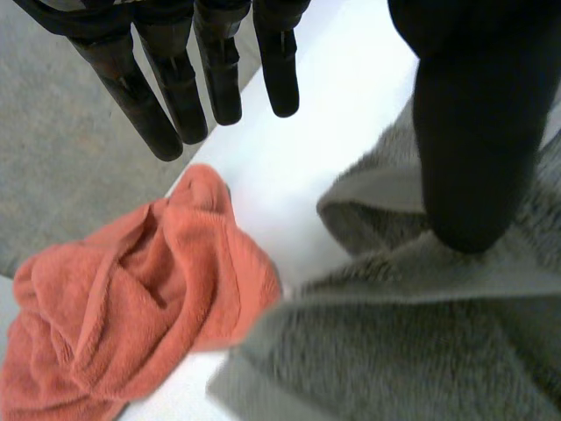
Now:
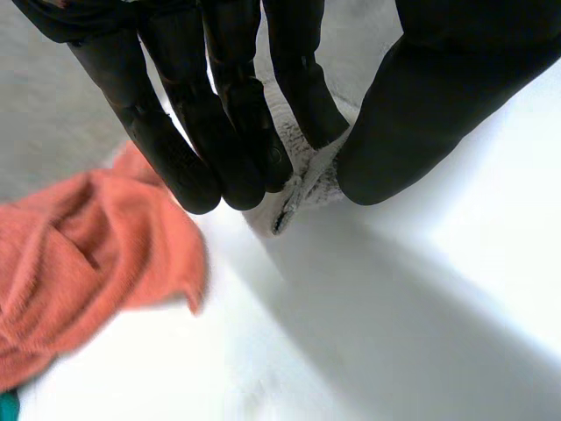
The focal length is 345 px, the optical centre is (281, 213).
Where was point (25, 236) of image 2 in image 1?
[92, 275]
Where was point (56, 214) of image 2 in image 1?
[120, 249]
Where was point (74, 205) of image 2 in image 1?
[138, 239]
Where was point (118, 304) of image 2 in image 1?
[188, 346]
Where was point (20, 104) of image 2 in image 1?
[86, 143]
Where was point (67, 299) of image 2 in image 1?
[135, 341]
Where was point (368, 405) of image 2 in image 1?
out of view
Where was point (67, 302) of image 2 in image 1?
[135, 344]
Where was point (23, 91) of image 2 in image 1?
[88, 131]
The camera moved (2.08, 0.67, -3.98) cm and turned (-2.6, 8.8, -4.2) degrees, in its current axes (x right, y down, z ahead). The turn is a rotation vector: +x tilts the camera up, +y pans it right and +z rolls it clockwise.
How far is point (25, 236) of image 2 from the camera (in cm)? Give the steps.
Same point in image 1: (92, 275)
Lens distortion: small
Without the rotation = (92, 275) rotated by (2.6, -8.8, 4.2) degrees = (14, 247)
Parallax in x = 14 - 25 = -11 px
Pixels from centre = 14 - 281 = -267 px
Depth = (focal length × move right - pixels from centre × move ahead) / parallax = (345 × 2.08 - (-267) × (-3.98)) / (-11) = (717.6 - 1062.66) / (-11) = -345.06 / (-11) = 31.4 cm
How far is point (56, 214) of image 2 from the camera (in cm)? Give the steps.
Same point in image 1: (120, 249)
Lens distortion: small
Without the rotation = (120, 249) rotated by (2.6, -8.8, 4.2) degrees = (49, 221)
Parallax in x = 49 - 56 = -7 px, too small to triangulate
Estimated depth ≈ 33.9 cm
